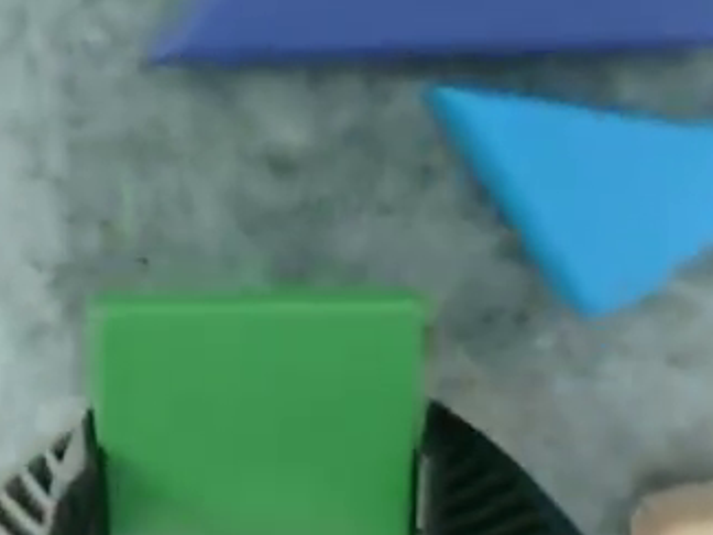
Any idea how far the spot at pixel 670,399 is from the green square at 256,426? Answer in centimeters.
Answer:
5.9 cm
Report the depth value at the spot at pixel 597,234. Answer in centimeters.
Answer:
11.9 cm
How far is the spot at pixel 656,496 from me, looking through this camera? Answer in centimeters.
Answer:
14.3 cm
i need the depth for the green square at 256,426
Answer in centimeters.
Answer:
11.5 cm
